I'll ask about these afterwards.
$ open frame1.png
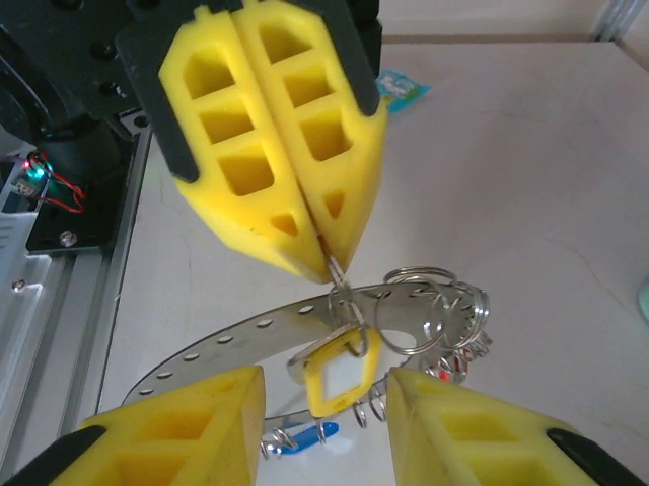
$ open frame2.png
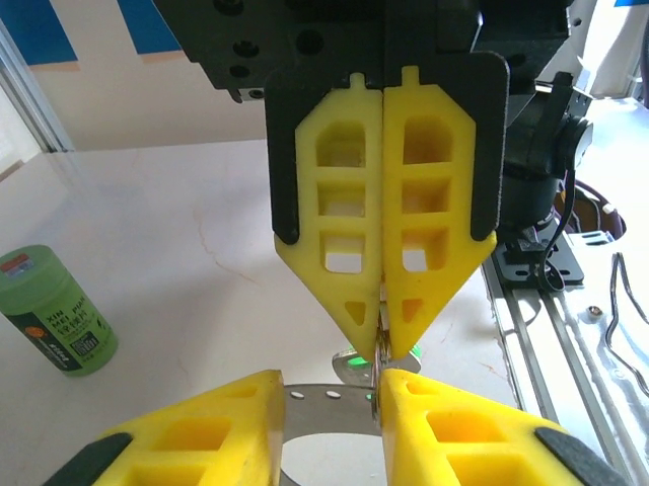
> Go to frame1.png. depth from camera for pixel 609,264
36.4 cm
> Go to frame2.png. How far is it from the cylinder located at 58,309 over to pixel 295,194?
28.6 cm
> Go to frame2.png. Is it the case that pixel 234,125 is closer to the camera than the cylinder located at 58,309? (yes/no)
no
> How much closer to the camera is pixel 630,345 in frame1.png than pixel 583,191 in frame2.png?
11.2 cm
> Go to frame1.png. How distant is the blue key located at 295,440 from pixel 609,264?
32.1 cm
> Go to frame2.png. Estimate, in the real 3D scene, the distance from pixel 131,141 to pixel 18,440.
60.1 cm
